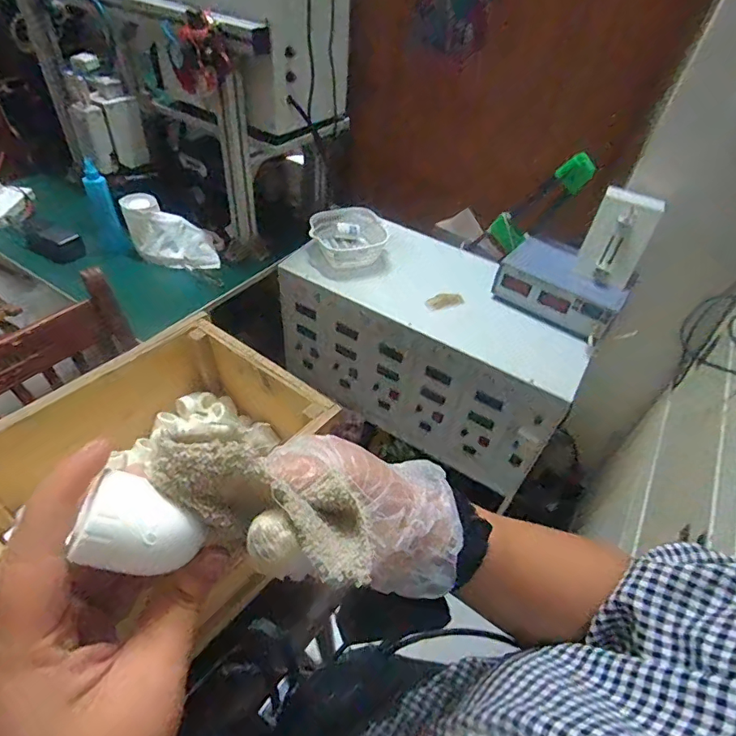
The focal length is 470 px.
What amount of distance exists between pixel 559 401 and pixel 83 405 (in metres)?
0.845

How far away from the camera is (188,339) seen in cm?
75.9

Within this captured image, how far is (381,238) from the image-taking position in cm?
117.5

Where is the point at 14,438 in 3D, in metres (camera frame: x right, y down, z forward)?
(-0.500, 0.099, 0.670)

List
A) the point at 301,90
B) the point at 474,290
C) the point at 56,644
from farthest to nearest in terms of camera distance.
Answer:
the point at 474,290 → the point at 301,90 → the point at 56,644

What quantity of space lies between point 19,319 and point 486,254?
195.4 centimetres

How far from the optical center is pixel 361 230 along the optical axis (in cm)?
118.5

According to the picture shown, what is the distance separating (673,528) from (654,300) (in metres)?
0.588

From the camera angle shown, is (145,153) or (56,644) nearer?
(56,644)

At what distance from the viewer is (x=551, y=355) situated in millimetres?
975

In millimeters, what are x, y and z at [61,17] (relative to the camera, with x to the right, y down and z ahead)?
(-739, -844, 1142)

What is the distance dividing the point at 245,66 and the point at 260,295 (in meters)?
0.508

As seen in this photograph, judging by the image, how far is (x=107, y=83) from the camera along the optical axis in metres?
1.075

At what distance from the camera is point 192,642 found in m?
0.187

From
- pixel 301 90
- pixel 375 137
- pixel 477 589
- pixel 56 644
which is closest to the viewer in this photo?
pixel 56 644

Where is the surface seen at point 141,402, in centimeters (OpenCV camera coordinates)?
(-38.6, 5.9, 80.9)

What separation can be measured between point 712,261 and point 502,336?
0.526 meters

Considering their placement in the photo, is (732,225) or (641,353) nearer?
(732,225)

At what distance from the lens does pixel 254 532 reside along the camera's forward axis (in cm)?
17.3

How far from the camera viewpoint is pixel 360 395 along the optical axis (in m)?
1.277

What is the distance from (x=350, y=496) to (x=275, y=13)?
988 mm

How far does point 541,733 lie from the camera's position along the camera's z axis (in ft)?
0.753
